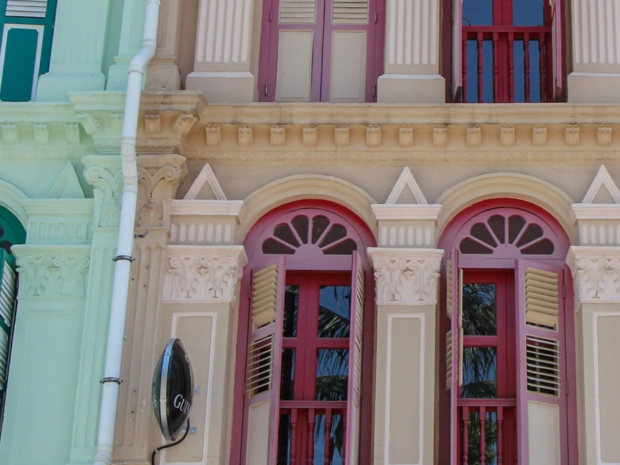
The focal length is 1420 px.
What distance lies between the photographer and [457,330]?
34.1ft

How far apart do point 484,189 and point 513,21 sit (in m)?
1.72

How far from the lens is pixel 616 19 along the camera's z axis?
11403 mm

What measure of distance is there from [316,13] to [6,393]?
3959 mm

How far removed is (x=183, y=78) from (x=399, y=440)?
11.5ft

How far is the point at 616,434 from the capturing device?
33.3 ft

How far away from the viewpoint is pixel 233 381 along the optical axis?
10762mm

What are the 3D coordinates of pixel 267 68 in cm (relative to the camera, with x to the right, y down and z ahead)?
(-35, -136, 1185)

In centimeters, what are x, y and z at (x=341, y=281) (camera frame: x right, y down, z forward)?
(25, 38, 1108)

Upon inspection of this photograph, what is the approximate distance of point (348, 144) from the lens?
1117 cm

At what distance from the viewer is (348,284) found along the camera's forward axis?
11.1 metres

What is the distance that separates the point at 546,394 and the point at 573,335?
0.53m

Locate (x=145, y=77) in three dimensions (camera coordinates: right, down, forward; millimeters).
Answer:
(-1295, -1235, 11474)

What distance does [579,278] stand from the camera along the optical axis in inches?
417

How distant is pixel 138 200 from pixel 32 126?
107cm

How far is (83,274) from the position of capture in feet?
35.9

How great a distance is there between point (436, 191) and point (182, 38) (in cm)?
255

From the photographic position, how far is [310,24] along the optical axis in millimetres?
11951
